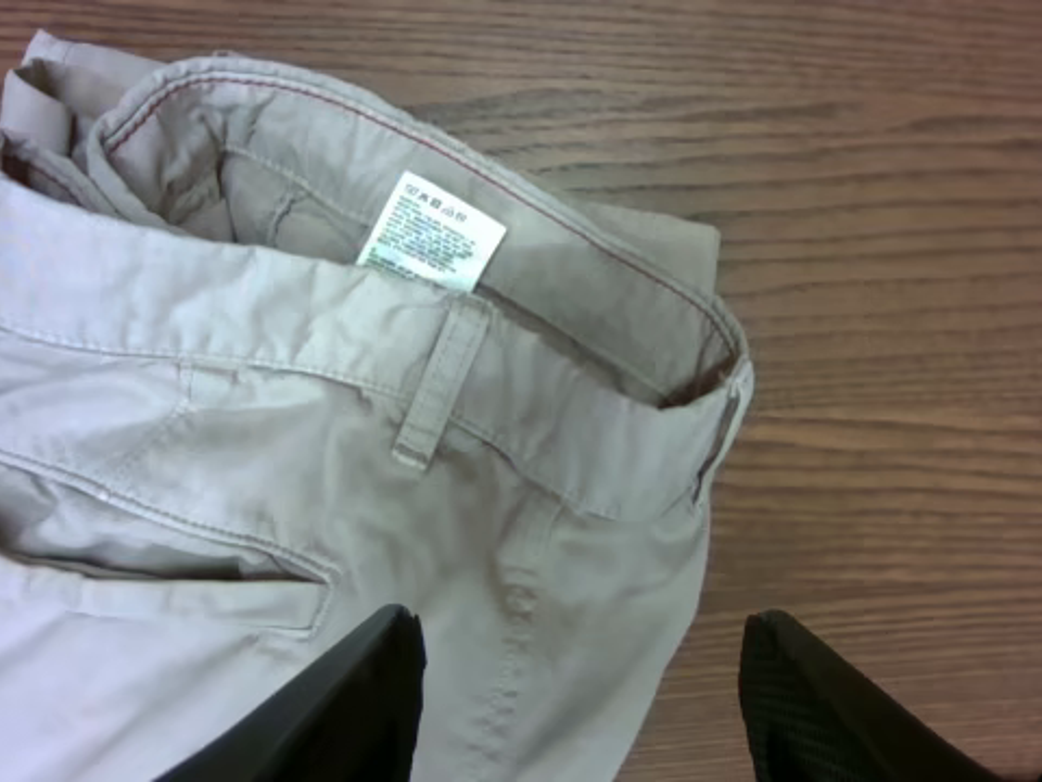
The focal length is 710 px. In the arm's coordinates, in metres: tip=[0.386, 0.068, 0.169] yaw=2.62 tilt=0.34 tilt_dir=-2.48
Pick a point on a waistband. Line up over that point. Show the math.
Waistband: pixel (92, 281)
Going straight down, the gripper lands at: (520, 427)
Offset right in the picture ≈ -0.126 m
Offset up in the picture ≈ 0.053 m
Picture right, in the arm's axes = (cos(yaw), sin(yaw)) = (cos(2.62), sin(2.62)) = (-0.867, 0.498)
Picture up, in the arm's axes = (-sin(yaw), cos(yaw)) = (-0.498, -0.867)
Move = offset right × picture right + offset up × picture up = -0.126 × (-0.867, 0.498) + 0.053 × (-0.498, -0.867) = (0.083, -0.109) m
Target = tip + move = (0.386, 0.068) + (0.083, -0.109) = (0.469, -0.041) m
Distance to move = √(0.083² + (-0.109)²) = 0.137 m
Lined up before moving (within 0.02 m)? 0.137 ≥ 0.02, so no
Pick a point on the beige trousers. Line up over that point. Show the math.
Beige trousers: pixel (246, 437)
Going straight down, the gripper lands at: (520, 427)
Offset right in the picture ≈ -0.085 m
Offset up in the picture ≈ 0.006 m
Picture right, in the arm's axes = (cos(yaw), sin(yaw)) = (cos(2.62), sin(2.62)) = (-0.867, 0.498)
Picture up, in the arm's axes = (-sin(yaw), cos(yaw)) = (-0.498, -0.867)
Move = offset right × picture right + offset up × picture up = -0.085 × (-0.867, 0.498) + 0.006 × (-0.498, -0.867) = (0.071, -0.048) m
Target = tip + move = (0.386, 0.068) + (0.071, -0.048) = (0.457, 0.020) m
Distance to move = √(0.071² + (-0.048)²) = 0.086 m
Lined up before moving (within 0.02 m)? 0.086 ≥ 0.02, so no
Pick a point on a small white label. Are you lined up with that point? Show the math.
Small white label: pixel (435, 237)
Going straight down, the gripper lands at: (520, 427)
Offset right in the picture ≈ -0.029 m
Offset up in the picture ≈ 0.069 m
Picture right, in the arm's axes = (cos(yaw), sin(yaw)) = (cos(2.62), sin(2.62)) = (-0.867, 0.498)
Picture up, in the arm's axes = (-sin(yaw), cos(yaw)) = (-0.498, -0.867)
Move = offset right × picture right + offset up × picture up = -0.029 × (-0.867, 0.498) + 0.069 × (-0.498, -0.867) = (-0.009, -0.074) m
Target = tip + move = (0.386, 0.068) + (-0.009, -0.074) = (0.377, -0.006) m
Distance to move = √((-0.009)² + (-0.074)²) = 0.075 m
Lined up (within 0.02 m)? 0.075 ≥ 0.02, so no
